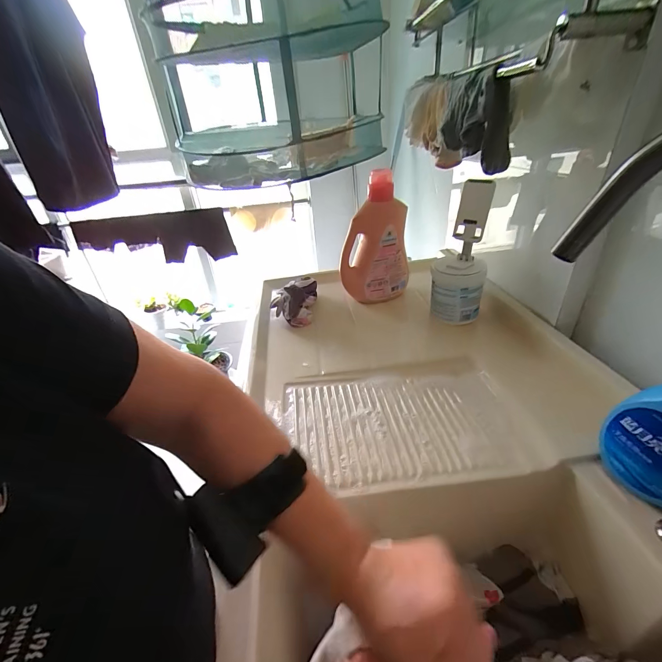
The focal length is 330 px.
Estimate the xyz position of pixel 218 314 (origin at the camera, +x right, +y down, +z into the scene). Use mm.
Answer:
(-693, -101, 2044)

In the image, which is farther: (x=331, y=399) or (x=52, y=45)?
(x=52, y=45)

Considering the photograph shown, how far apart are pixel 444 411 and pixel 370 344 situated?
0.786 feet

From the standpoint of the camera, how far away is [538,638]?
41.0 cm

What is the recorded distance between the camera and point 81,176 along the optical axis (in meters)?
1.012

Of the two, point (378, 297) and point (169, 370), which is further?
point (378, 297)

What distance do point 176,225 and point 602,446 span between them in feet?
6.199

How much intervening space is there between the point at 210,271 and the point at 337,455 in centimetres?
162.6

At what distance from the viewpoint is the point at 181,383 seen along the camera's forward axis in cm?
27.9

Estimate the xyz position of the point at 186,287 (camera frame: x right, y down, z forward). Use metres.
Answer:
(-0.814, -0.244, 1.875)

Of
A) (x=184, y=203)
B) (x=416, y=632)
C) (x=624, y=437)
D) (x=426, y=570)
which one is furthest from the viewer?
(x=184, y=203)

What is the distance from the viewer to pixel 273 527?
25.9 centimetres

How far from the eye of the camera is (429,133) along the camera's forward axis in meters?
0.738

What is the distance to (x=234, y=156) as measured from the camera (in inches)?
32.13

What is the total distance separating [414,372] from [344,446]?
0.721ft

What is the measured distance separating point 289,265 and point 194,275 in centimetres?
54.0

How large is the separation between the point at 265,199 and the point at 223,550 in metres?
1.767

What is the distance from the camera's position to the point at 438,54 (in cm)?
77.7

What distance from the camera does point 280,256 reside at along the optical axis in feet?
6.385

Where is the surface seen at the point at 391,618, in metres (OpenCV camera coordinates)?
(0.042, 0.200, 0.232)

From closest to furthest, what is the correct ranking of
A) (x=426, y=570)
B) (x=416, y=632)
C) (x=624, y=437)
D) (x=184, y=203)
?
(x=416, y=632)
(x=426, y=570)
(x=624, y=437)
(x=184, y=203)

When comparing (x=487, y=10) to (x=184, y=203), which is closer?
(x=487, y=10)

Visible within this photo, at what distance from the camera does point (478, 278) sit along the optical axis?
67.6cm
